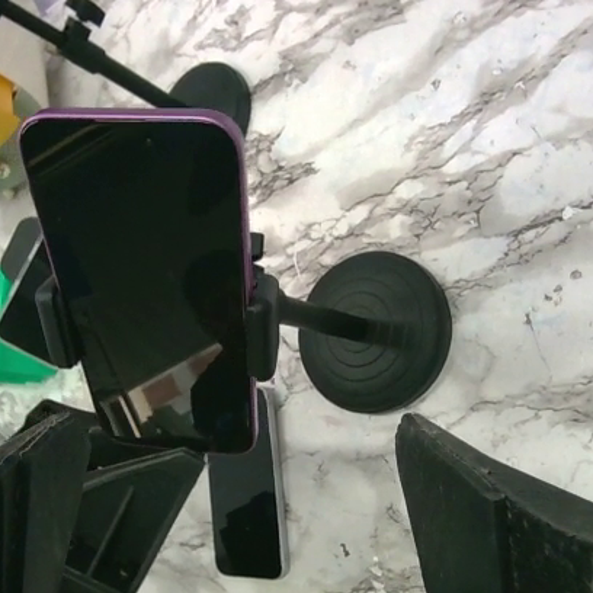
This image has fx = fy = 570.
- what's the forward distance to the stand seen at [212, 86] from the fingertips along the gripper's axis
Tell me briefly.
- Around 42.9cm to go.
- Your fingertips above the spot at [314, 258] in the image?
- No.
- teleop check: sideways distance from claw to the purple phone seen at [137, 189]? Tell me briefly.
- Close to 3.2cm to the left.
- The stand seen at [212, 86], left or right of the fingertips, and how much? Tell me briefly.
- 3.4cm to the left.
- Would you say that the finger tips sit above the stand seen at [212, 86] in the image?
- No.
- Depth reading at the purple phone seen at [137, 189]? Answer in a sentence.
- The camera is 17.7cm from the purple phone seen at [137, 189].
